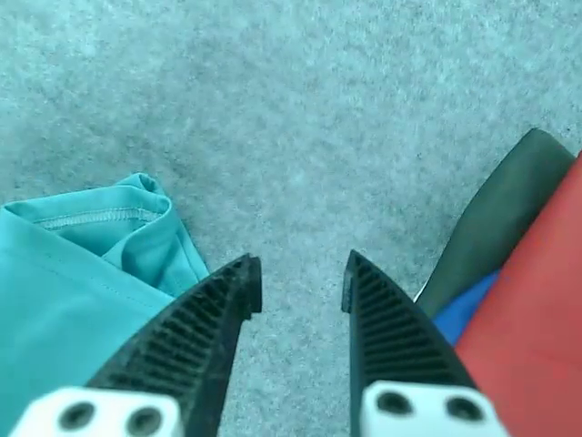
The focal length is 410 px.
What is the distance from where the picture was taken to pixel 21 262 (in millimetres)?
198

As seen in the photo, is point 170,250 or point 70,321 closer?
point 70,321

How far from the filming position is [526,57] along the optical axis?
26.3 cm

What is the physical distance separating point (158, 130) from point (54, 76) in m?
0.065

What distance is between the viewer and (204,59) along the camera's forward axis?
0.242 meters

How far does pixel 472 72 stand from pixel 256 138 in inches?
5.58

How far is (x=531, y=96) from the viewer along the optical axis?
26.4 cm

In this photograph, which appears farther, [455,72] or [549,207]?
[455,72]

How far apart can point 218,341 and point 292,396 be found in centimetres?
17.6

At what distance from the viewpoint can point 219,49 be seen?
9.58 inches

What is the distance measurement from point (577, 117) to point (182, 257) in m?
0.265

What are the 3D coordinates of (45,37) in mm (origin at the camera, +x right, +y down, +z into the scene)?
(-136, -99, 234)

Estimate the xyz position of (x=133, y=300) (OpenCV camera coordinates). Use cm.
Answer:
(-7.9, 4.5, 21.3)

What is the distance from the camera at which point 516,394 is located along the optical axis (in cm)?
18.1

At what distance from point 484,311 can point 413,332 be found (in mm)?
115

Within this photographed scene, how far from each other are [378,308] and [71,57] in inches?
8.84

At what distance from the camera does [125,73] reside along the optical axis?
23.8cm

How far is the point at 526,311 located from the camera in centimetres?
18.4

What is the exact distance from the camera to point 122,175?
24.0 cm

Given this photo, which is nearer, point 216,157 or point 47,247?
point 47,247

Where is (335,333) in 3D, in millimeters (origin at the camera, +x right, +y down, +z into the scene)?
(30, 74, 253)
